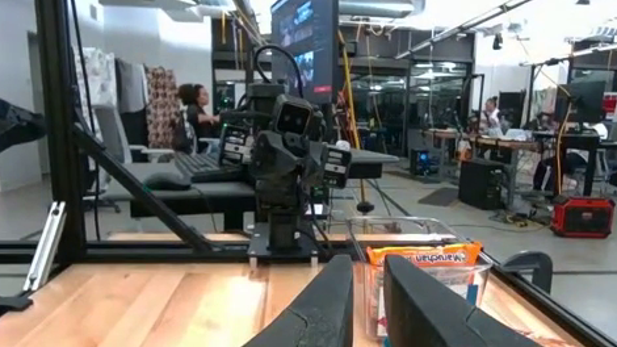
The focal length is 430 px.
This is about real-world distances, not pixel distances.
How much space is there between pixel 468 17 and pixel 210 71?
3.310m

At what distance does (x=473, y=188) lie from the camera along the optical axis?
4826 millimetres

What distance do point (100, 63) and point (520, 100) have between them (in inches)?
185.41

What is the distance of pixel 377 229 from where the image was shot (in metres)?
0.935

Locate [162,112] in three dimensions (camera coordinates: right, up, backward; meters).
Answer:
(-1.668, 0.692, -5.030)

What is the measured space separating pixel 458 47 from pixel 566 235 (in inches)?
113.56

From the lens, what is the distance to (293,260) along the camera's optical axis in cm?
75.4

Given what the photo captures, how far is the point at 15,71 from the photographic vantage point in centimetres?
479.9

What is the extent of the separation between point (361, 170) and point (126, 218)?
0.611 m

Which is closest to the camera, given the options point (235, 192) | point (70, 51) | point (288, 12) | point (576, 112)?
point (70, 51)

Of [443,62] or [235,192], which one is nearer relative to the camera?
[235,192]

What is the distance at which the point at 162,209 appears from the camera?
0.737 metres

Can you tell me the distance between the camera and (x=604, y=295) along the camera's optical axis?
2.546 m

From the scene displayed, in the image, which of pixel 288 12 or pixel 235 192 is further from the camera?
pixel 288 12

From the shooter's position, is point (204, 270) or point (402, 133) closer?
point (204, 270)

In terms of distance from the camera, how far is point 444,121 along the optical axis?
5.664 m

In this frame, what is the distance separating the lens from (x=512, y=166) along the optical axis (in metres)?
4.419

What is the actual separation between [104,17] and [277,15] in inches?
190.81

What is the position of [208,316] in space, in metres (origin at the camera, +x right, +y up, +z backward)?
(-0.131, -0.187, -0.556)

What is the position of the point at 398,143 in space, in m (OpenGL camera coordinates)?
(1.225, 0.394, -5.744)

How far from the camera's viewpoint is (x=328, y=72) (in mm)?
1137

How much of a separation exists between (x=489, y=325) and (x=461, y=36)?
20.092 feet

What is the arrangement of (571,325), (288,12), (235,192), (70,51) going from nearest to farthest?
1. (571,325)
2. (70,51)
3. (235,192)
4. (288,12)
